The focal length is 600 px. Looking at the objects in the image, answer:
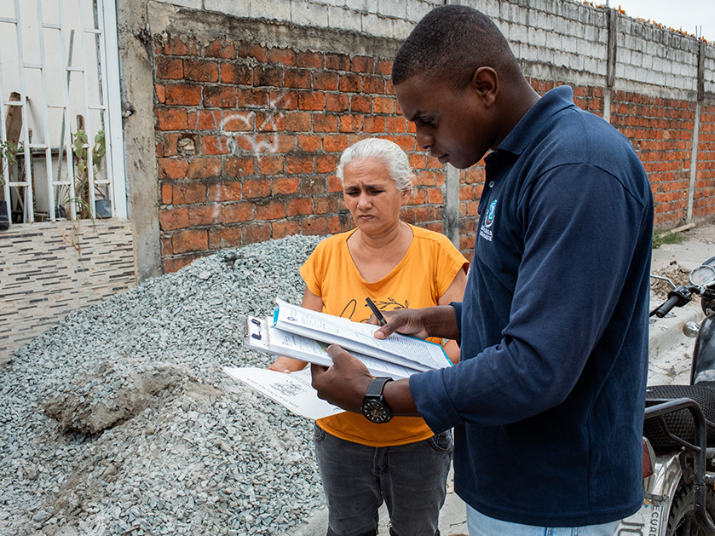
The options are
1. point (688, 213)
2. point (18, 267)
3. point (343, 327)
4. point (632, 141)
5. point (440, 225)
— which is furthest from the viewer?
point (688, 213)

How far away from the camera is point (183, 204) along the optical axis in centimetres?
472

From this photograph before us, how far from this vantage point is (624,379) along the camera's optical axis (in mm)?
1296

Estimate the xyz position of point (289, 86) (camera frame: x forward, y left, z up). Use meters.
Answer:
(5.26, 0.60, 1.59)

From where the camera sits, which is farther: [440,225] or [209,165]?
[440,225]

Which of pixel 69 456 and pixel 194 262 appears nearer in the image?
pixel 69 456

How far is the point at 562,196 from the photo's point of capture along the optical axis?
1.11m

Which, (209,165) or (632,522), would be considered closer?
(632,522)

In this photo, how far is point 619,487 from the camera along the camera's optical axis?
51.7 inches

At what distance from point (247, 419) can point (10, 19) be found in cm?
316

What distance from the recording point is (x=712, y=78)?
1261cm

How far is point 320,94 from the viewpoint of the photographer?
216 inches

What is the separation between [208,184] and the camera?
4816 mm

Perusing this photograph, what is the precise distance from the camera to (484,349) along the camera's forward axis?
1.28 metres

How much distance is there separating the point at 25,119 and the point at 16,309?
1299mm

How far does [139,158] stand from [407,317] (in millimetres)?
3252

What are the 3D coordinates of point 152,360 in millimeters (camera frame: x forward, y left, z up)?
(3696, 1257, -571)

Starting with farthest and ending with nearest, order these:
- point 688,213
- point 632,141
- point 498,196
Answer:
point 688,213 > point 632,141 > point 498,196

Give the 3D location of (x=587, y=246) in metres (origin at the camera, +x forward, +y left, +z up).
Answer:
(1.09, -0.42, 0.04)

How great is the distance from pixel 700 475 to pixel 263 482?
1889 mm

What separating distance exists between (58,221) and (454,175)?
13.7ft

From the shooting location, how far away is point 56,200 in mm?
4362

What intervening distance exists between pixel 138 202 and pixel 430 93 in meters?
3.70
